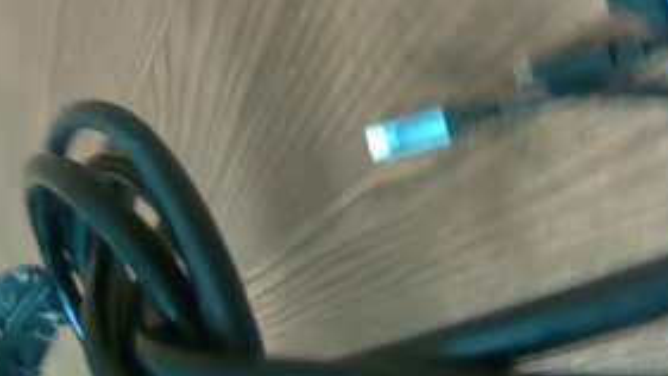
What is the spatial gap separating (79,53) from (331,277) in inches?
9.65

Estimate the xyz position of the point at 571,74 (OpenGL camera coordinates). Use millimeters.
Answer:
(64, 30, -218)

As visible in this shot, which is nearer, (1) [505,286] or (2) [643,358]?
(2) [643,358]

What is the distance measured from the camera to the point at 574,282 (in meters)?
0.24

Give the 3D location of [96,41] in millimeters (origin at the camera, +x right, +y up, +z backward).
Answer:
(-142, 86, -462)

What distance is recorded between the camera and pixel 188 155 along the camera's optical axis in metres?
0.42

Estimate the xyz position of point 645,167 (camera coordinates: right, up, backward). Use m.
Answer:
(0.082, 0.005, -0.211)

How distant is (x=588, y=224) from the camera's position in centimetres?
23.1

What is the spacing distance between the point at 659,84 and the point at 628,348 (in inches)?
3.16

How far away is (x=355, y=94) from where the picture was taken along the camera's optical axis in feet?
0.96

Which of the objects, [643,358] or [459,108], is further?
[459,108]

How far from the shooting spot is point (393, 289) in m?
0.32

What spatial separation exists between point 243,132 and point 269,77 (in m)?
0.04

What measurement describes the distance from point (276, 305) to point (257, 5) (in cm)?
15.8

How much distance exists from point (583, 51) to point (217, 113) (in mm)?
206

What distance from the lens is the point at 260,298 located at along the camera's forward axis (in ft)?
1.36

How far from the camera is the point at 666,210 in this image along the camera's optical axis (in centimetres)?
21.1

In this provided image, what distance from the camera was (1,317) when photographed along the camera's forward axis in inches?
7.88

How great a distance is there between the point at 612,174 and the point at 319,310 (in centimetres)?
18.2

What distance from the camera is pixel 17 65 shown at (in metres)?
0.59
